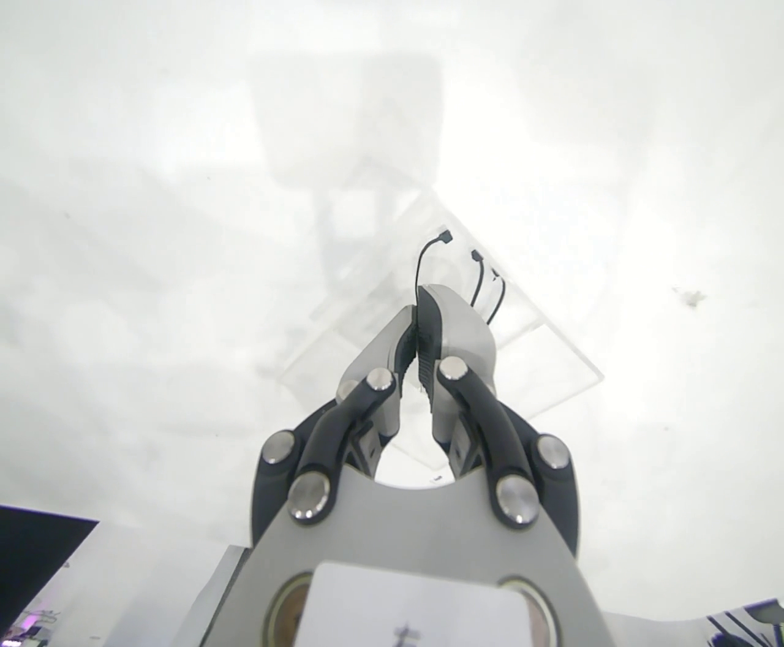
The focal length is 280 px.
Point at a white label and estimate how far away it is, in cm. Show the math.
Location: (355, 605)
Edges: (305, 604), (526, 604)
Span in the image = 526 - 305 = 221 px
True span ~ 3.7 cm
Distance from the camera = focal length * true span / span in the image = 280 * 3.7 / 221 = 4.7 cm
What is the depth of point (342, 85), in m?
0.10
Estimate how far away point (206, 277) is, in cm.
13.4
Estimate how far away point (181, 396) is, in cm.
17.4
